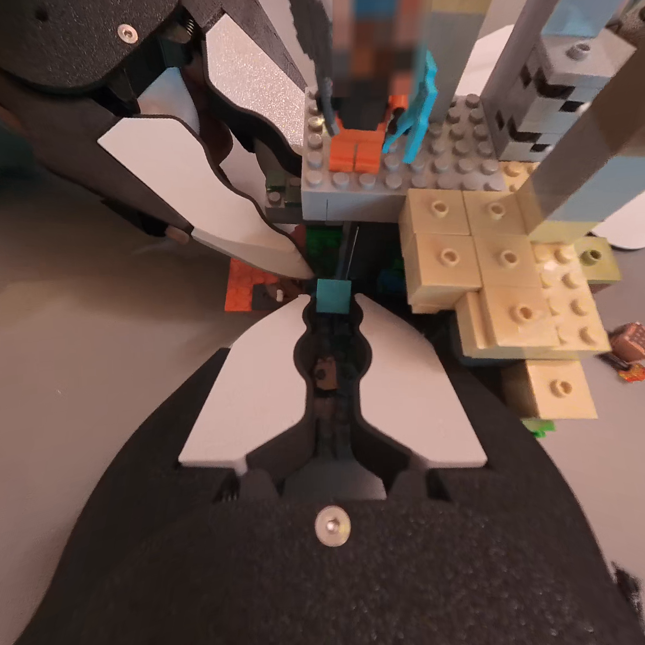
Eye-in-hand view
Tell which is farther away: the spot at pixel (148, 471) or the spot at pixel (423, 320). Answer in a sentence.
Of the spot at pixel (148, 471) and the spot at pixel (423, 320), the one sitting further away is the spot at pixel (423, 320).

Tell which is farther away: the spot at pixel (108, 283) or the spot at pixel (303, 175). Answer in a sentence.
Of the spot at pixel (108, 283) and the spot at pixel (303, 175), the one sitting further away is the spot at pixel (108, 283).

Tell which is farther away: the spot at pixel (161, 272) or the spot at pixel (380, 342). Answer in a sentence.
Of the spot at pixel (161, 272) and the spot at pixel (380, 342), the one sitting further away is the spot at pixel (161, 272).

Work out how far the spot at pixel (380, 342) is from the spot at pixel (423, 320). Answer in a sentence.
Going straight from the spot at pixel (380, 342) to the spot at pixel (423, 320) covers 2.7 cm.

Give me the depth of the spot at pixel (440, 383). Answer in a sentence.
From the look of it, the spot at pixel (440, 383) is 8.1 cm from the camera.

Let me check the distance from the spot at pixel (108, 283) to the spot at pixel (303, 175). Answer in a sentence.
Measured point to point, the spot at pixel (108, 283) and the spot at pixel (303, 175) are 15.7 cm apart.

